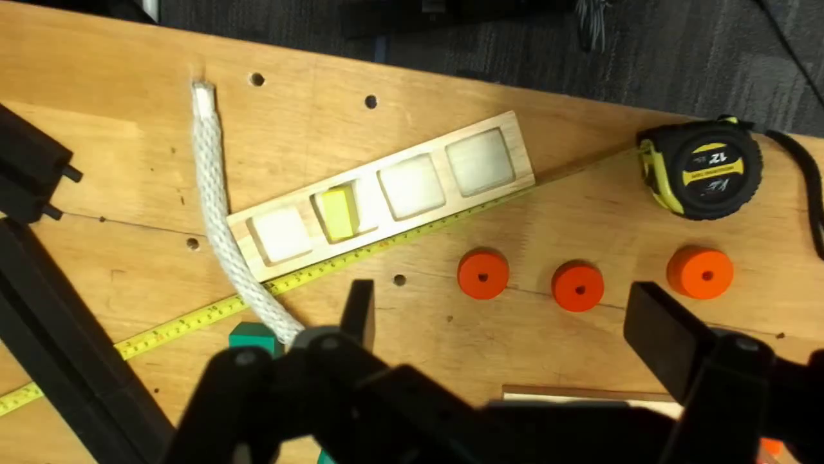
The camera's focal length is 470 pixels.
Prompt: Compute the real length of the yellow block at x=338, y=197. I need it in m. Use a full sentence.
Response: The maximum extent of the yellow block at x=338, y=197 is roughly 0.036m.

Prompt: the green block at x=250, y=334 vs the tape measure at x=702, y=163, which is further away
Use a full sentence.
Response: Of the green block at x=250, y=334 and the tape measure at x=702, y=163, the camera is farther from the green block.

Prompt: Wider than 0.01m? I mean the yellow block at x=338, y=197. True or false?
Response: true

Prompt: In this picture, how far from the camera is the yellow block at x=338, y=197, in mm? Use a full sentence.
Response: The camera is separated from the yellow block at x=338, y=197 by 313mm.

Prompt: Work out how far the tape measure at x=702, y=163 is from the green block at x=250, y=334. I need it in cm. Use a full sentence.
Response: In the real scene, the tape measure at x=702, y=163 and the green block at x=250, y=334 are separated by 32.6cm, point to point.

